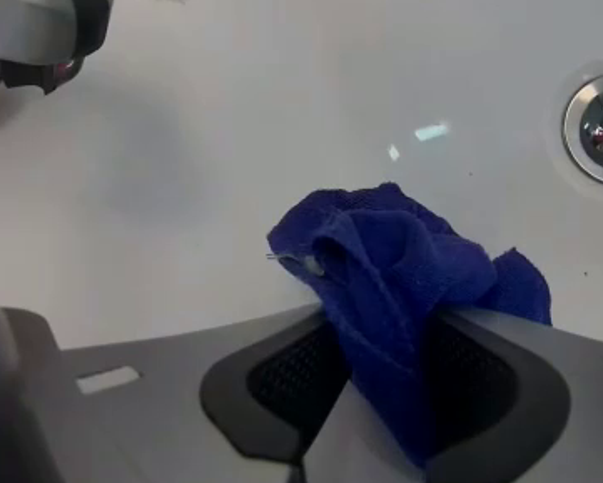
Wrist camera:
| real distance pixel (368, 276) to pixel (490, 101) (centimeters) | 14.8 |
| closest between pixel (248, 149) and pixel (490, 101) | pixel (490, 101) |
| distance from camera to pixel (299, 366) (centimeters) | 8.6 |
